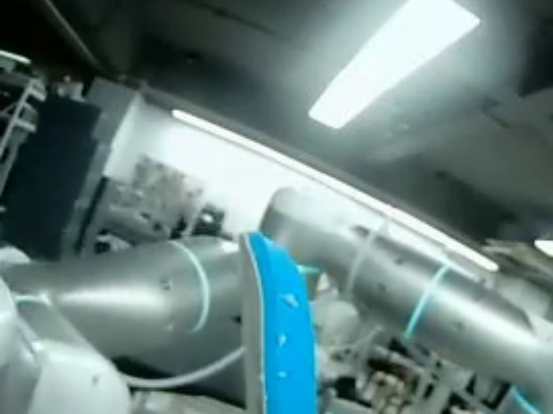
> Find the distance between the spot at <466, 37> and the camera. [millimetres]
2532 mm
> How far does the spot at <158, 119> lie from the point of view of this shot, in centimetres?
493.2 cm
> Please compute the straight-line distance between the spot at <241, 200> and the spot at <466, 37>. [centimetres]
304.8 cm
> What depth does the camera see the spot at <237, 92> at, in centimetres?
492.4 cm
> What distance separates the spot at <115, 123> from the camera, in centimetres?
483.2 cm
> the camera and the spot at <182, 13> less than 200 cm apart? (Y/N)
N
